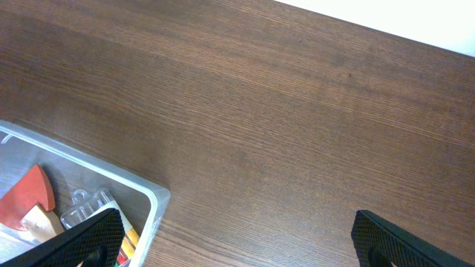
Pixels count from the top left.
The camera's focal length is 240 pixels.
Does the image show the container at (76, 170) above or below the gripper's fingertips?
Above

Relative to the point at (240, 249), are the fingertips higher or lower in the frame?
Higher

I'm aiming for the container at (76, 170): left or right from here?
Left

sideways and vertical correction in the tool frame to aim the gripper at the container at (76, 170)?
24.9cm left; 13.8cm down

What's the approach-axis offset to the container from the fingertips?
24.1cm

